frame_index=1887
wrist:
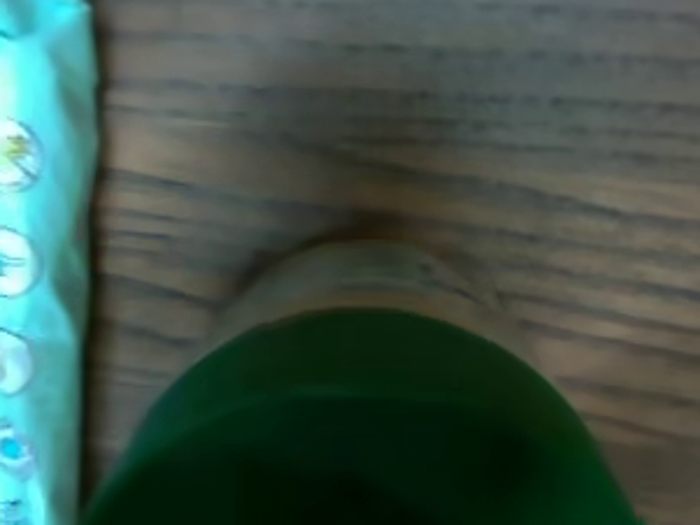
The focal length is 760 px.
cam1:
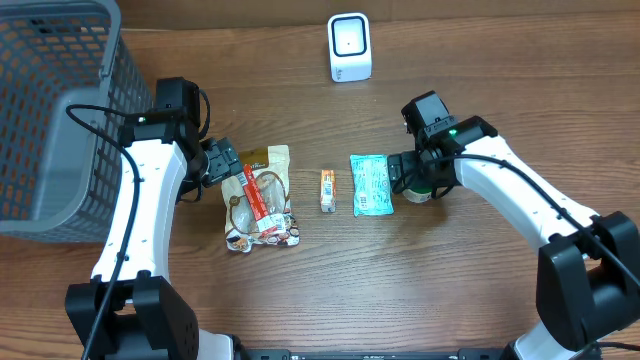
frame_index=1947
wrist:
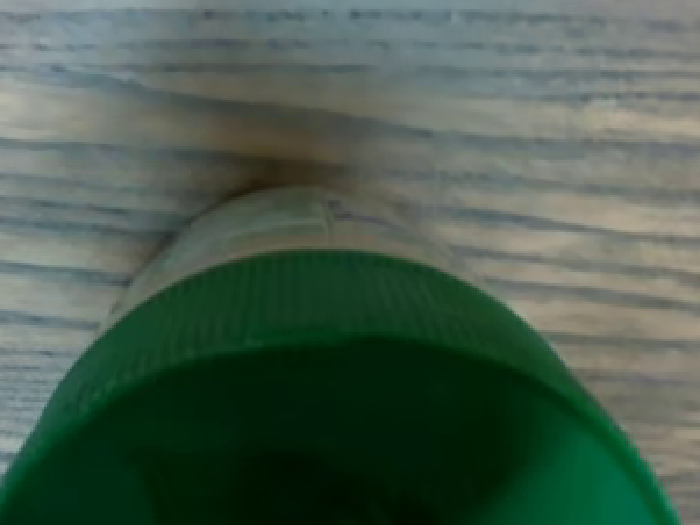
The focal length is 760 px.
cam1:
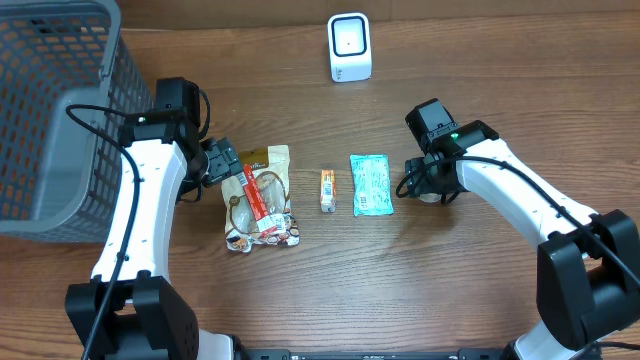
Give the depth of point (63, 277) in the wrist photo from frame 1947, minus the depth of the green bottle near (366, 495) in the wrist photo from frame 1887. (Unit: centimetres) 7.3
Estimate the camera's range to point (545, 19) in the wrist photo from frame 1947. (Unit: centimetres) 13.5
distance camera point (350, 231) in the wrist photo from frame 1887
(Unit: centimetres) 15.1
